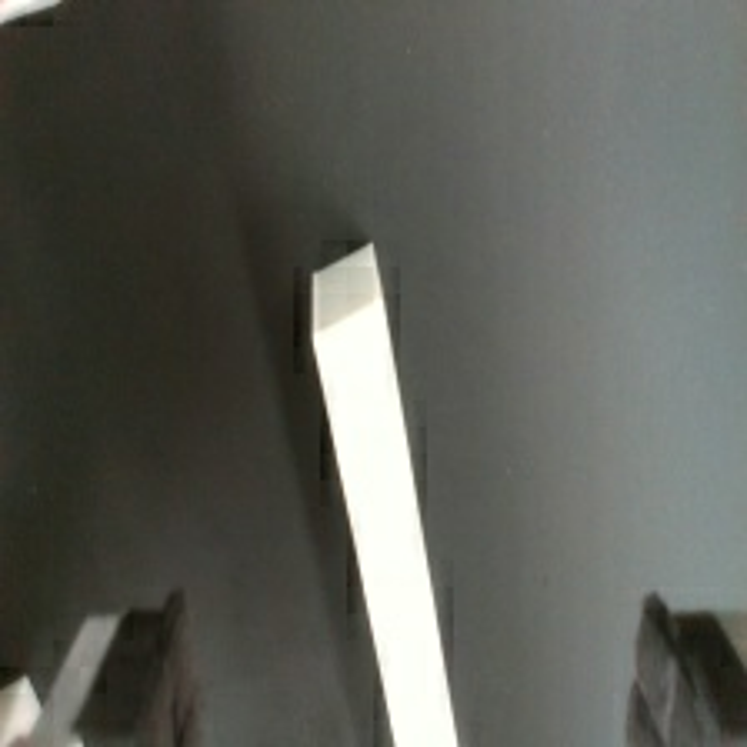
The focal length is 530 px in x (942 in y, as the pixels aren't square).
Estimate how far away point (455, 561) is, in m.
0.205
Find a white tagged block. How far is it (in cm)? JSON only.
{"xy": [355, 355], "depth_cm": 14.7}
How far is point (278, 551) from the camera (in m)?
0.196
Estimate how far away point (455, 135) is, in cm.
16.7
